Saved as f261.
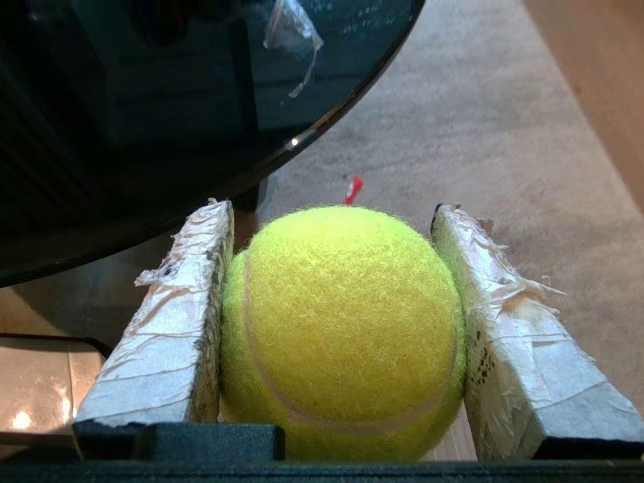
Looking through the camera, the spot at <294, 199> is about 795 mm away.
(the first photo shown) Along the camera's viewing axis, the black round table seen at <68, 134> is 314 mm out.
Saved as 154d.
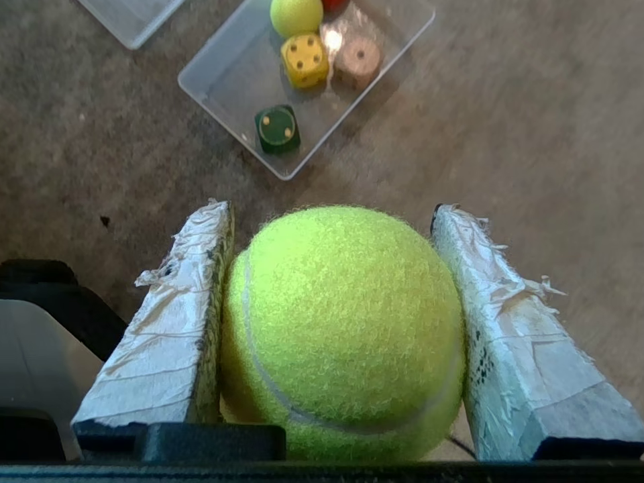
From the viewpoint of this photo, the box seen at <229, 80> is 573 mm away.
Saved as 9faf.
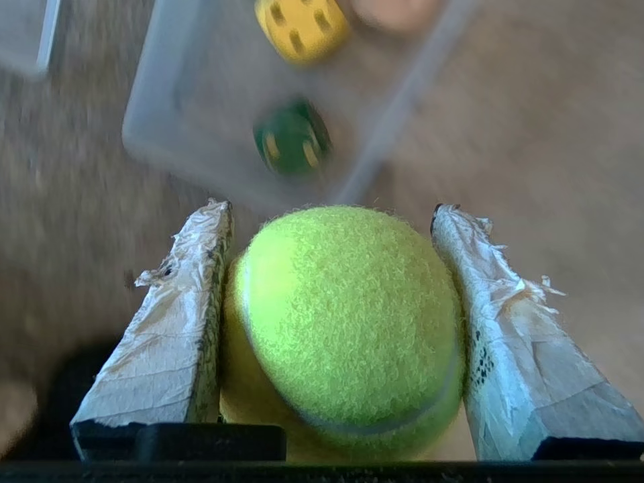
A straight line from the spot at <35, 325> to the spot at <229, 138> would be 363 mm long.
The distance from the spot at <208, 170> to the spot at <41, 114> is 165 mm.
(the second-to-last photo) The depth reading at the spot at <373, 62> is 534 mm.
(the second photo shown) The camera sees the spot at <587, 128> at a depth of 610 mm.
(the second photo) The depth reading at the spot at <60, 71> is 561 mm.
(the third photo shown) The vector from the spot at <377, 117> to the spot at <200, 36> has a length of 166 mm.
